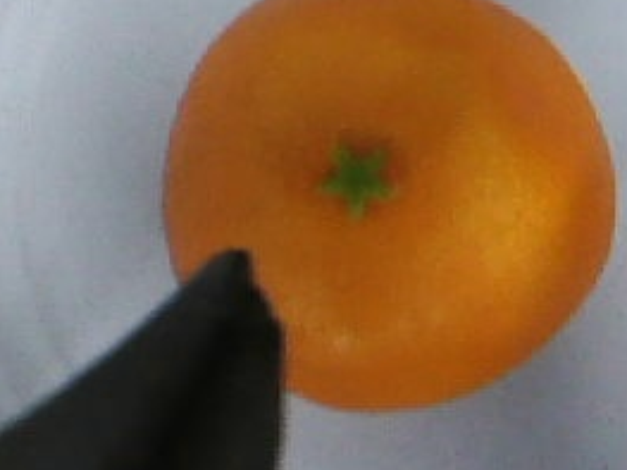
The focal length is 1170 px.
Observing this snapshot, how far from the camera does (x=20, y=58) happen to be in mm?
232

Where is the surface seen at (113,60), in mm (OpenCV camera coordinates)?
(-39, -35, 238)

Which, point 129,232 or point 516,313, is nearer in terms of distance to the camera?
point 516,313

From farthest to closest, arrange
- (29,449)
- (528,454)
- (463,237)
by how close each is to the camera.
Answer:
(528,454) > (463,237) > (29,449)

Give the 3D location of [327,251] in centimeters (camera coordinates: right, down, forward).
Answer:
(0.2, 0.2, 16.9)

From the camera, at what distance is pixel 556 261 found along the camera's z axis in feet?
0.558

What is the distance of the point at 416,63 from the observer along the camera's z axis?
169 millimetres

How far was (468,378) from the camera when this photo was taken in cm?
17.5

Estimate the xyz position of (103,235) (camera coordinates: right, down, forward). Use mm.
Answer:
(-40, -1, 236)

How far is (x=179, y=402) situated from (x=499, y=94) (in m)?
0.092

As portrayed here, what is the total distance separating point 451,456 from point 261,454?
11.6cm

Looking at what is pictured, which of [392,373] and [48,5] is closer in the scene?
[392,373]

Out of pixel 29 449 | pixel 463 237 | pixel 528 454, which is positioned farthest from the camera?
pixel 528 454

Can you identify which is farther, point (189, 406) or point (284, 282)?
point (284, 282)

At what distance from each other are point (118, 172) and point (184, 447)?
0.488ft

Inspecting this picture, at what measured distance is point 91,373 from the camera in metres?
0.098

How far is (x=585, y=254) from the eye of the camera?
176mm

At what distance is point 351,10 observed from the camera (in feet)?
0.572

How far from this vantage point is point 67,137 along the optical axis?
237 mm

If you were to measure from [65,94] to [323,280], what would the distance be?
9.0cm

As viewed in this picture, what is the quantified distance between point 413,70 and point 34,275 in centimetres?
9.9

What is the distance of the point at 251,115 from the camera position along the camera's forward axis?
0.173 metres

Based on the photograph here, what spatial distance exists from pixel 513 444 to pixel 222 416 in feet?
0.431
